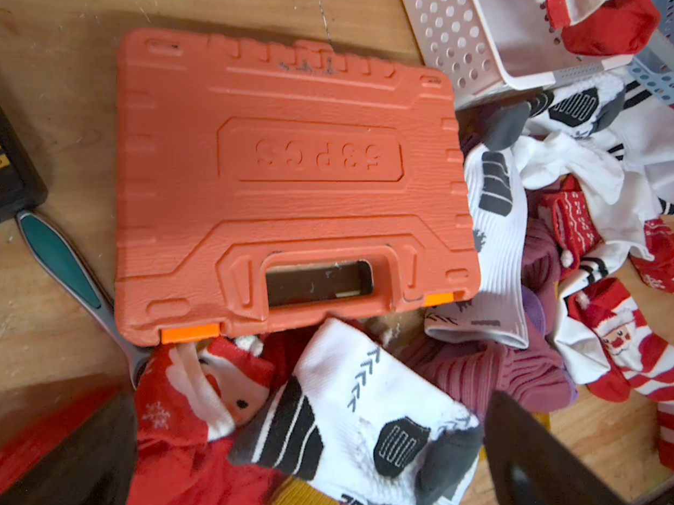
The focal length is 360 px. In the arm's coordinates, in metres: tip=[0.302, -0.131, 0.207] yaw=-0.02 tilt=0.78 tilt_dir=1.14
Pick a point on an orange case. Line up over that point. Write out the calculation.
Orange case: at (289, 153)
Going straight down, the gripper lands at: (217, 340)
Error right in the image ≈ 0.038 m
Error up in the image ≈ 0.116 m
Image right, in the arm's axes = (cos(yaw), sin(yaw)) = (cos(-0.02), sin(-0.02)) = (1.000, -0.020)
Image up, in the arm's axes = (-sin(yaw), cos(yaw)) = (0.020, 1.000)
Move = error right × image right + error up × image up = 0.038 × (1.000, -0.020) + 0.116 × (0.020, 1.000) = (0.040, 0.115) m
Goal = tip + move = (0.302, -0.131) + (0.040, 0.115) = (0.342, -0.016) m
Distance to move = √(0.040² + 0.115²) = 0.122 m
Lined up already (within 0.02 m)? 0.122 ≥ 0.02, so no
